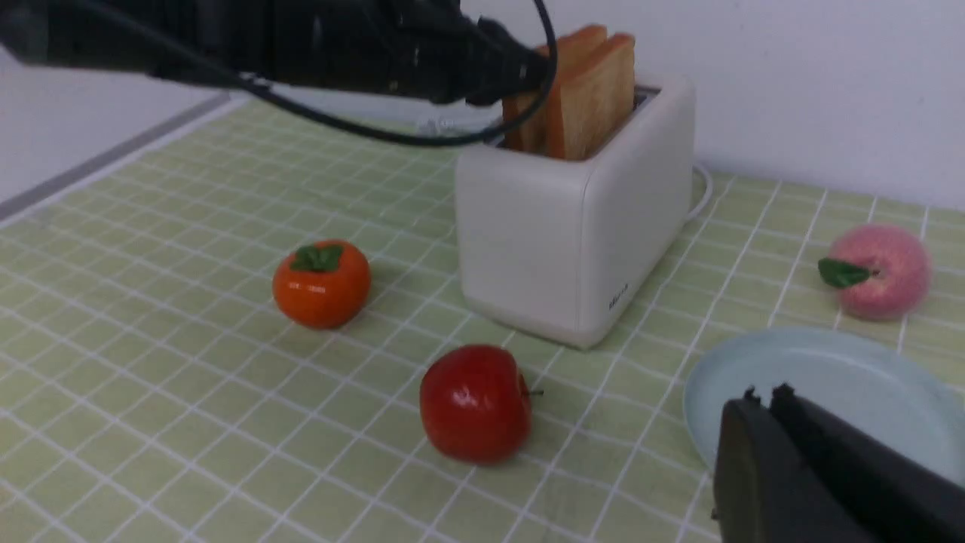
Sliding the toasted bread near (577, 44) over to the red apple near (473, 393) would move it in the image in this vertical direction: down.
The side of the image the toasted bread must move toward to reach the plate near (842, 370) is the right.
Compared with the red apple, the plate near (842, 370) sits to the right in the photo.
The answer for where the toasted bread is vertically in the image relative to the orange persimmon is up.
